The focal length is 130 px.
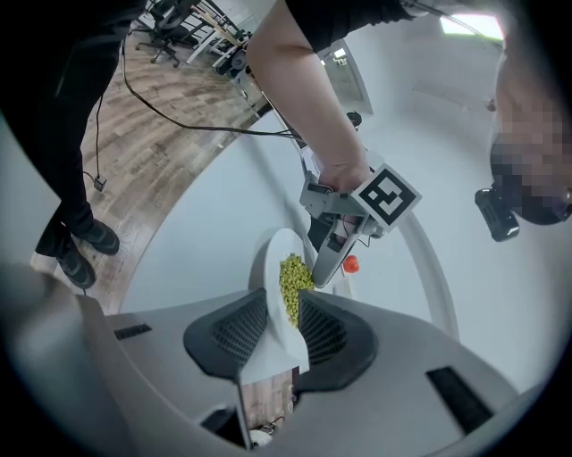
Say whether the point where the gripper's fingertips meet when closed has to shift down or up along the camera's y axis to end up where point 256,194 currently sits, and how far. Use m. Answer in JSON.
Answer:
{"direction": "up", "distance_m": 0.096}

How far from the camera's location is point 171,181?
0.754m

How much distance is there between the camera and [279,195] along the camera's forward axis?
24.1 centimetres

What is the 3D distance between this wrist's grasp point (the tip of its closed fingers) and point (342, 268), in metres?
0.528

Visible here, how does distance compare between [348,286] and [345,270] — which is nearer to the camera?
[348,286]

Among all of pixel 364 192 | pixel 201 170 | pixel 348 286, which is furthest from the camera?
pixel 201 170

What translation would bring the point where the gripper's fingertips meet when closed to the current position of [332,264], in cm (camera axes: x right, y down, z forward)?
(7.1, -0.1, 6.5)

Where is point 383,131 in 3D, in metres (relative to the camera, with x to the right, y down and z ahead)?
(1.683, -1.584, 1.692)

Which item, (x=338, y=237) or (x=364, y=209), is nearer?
(x=364, y=209)

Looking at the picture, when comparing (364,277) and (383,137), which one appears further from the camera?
(383,137)

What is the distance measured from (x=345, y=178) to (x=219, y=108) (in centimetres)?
235.1

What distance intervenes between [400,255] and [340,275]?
103.0cm

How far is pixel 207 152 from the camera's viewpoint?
3.696 ft

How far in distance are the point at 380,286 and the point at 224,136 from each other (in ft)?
7.729

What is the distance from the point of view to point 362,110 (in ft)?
6.795

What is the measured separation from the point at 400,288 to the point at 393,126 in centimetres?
251.8

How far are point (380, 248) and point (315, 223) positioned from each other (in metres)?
1.314

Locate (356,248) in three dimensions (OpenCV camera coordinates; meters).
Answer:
(0.759, 0.243, 1.311)

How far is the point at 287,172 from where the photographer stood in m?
0.344

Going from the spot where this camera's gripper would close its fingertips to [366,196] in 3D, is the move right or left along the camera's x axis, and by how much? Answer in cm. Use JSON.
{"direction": "right", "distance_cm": 10.3}

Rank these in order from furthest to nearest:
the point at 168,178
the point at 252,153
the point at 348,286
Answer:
the point at 168,178 → the point at 348,286 → the point at 252,153

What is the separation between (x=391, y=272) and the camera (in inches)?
39.50

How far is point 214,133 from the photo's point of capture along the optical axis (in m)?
1.290

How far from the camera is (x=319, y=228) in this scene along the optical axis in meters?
0.229

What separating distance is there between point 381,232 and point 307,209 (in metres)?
0.119

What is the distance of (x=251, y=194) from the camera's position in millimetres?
166

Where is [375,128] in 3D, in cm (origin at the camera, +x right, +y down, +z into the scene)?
(165.8, -176.2, 184.3)
